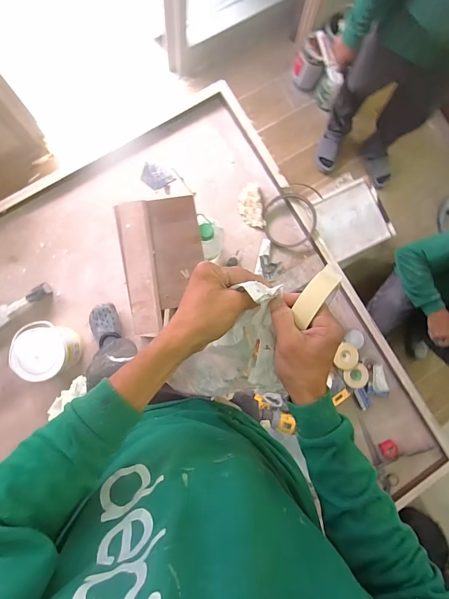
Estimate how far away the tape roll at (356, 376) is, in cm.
129.1
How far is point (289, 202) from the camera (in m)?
1.359
